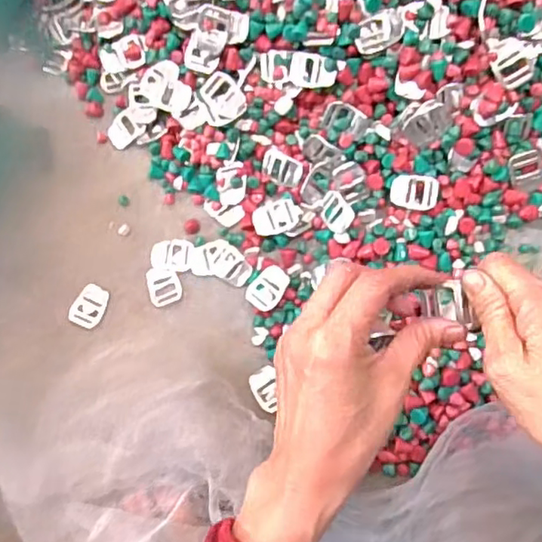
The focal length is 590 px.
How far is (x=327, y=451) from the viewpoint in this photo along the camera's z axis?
0.941 feet

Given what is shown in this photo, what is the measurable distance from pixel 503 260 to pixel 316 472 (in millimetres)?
146

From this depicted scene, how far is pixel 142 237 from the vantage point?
1.866ft

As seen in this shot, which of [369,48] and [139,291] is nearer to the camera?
[369,48]

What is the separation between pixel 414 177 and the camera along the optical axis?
20.50 inches

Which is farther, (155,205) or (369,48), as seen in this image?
(155,205)

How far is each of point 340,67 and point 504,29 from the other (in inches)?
5.33

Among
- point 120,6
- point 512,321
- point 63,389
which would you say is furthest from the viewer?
point 120,6

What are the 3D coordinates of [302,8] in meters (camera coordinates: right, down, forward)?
(0.026, -0.219, 0.490)

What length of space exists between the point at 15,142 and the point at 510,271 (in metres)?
0.493

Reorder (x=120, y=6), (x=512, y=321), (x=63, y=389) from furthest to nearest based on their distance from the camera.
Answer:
(x=120, y=6)
(x=63, y=389)
(x=512, y=321)

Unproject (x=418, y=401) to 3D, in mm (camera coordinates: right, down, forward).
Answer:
(125, 111, 505)

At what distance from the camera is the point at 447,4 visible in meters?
0.476

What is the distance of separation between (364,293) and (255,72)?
1.000 ft

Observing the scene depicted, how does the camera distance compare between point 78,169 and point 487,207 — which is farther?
point 78,169

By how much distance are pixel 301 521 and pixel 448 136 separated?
0.353m

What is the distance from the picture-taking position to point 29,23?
594 millimetres

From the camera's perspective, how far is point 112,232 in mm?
571

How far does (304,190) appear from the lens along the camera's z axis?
0.545m

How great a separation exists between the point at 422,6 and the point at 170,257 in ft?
1.014

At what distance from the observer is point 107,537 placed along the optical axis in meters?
0.434

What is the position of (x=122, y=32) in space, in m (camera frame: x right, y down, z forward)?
(-0.140, -0.226, 0.555)

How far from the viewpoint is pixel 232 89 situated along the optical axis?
530 mm
